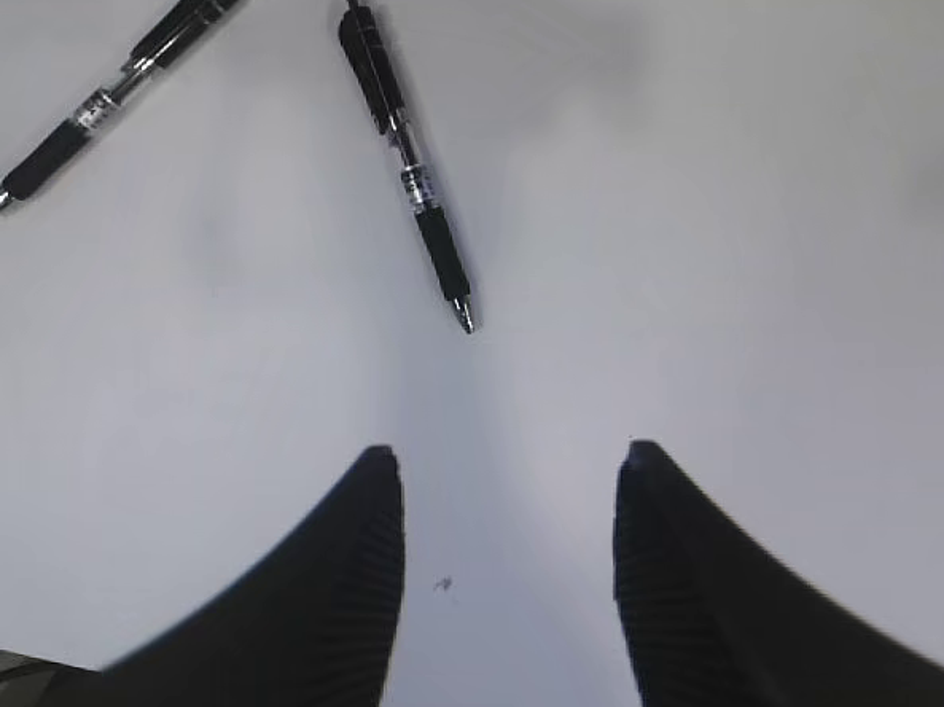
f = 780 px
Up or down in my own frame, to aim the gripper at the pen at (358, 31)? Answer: Up.
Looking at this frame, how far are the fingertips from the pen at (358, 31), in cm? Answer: 24 cm.
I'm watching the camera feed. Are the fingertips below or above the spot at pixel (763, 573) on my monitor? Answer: Above.
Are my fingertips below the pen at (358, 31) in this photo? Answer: Yes.
